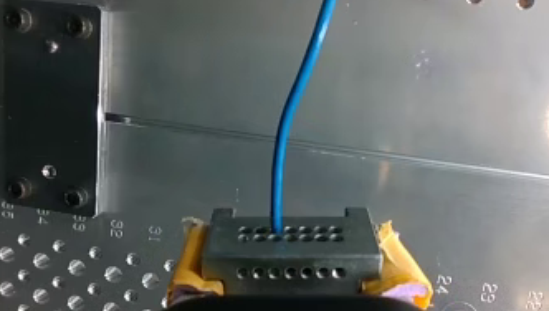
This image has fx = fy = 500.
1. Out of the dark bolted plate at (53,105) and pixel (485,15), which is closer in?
pixel (485,15)
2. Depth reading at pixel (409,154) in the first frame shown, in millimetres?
219
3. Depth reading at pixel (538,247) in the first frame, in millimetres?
216
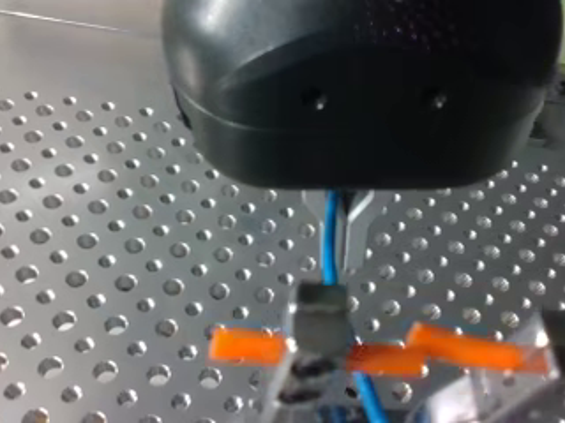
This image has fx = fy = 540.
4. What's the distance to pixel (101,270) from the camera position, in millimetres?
236
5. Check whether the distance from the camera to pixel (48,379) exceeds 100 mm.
Yes
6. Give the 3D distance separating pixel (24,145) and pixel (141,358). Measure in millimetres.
131
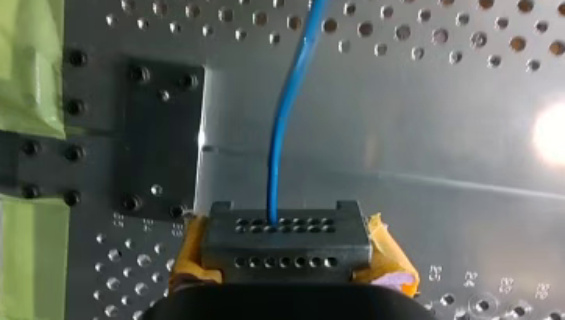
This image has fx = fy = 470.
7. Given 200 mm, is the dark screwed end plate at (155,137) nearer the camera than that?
No
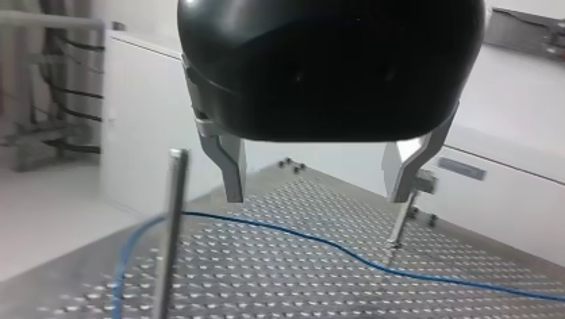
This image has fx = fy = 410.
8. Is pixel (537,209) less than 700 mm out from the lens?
No
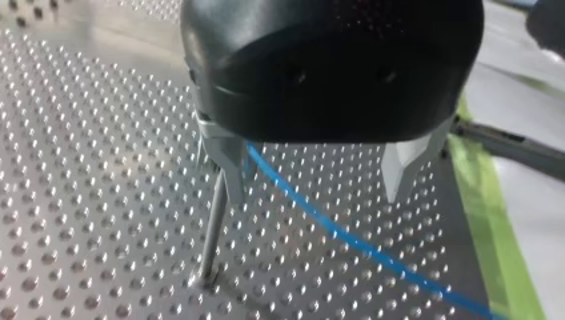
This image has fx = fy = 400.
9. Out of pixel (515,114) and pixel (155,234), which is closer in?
pixel (155,234)
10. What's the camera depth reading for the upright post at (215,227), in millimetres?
246
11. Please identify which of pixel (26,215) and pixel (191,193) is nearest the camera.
pixel (26,215)
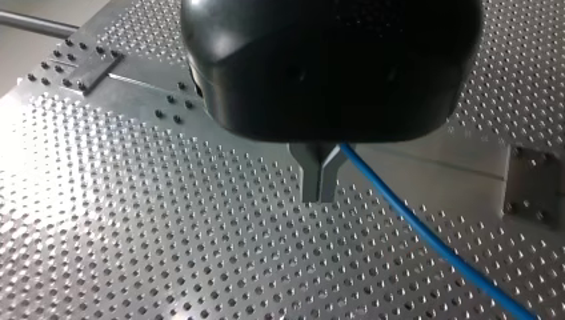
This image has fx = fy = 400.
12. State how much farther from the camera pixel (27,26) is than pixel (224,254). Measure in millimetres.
352
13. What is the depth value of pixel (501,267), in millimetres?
401
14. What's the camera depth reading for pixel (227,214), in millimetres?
463
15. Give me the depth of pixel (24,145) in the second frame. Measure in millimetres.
273
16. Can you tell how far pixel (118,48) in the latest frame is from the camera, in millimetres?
663
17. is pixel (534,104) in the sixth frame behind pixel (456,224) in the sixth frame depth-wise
Yes
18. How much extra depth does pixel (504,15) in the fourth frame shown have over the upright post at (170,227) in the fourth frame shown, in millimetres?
860
